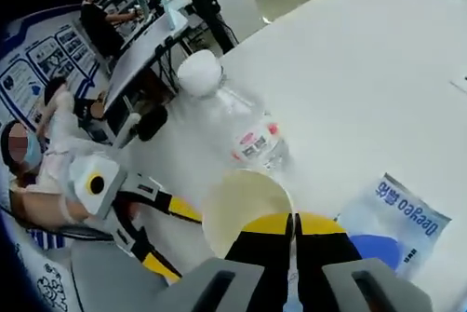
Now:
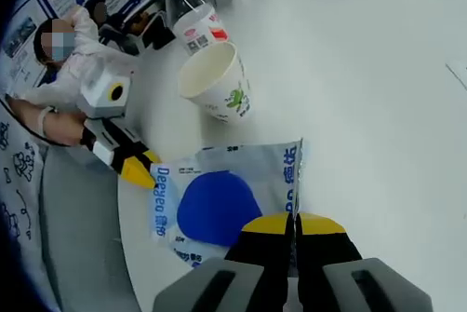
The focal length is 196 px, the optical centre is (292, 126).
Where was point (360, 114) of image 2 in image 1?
[419, 159]
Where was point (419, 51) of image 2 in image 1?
[429, 80]
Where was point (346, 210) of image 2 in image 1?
[441, 233]
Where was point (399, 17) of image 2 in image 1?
[397, 48]
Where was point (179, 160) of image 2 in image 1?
hidden
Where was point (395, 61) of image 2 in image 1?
[419, 97]
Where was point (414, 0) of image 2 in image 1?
[396, 23]
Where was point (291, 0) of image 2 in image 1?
[287, 55]
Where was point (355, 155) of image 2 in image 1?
[431, 193]
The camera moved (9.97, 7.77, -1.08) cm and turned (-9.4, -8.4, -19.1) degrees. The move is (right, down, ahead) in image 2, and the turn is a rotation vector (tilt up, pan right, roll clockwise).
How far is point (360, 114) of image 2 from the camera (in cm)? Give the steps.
Match in image 1: (419, 159)
Lens distortion: too large to triangulate
Estimated depth ≈ 20.3 cm
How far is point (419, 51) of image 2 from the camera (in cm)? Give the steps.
Match in image 1: (429, 80)
Lens distortion: too large to triangulate
Estimated depth ≈ 22.6 cm
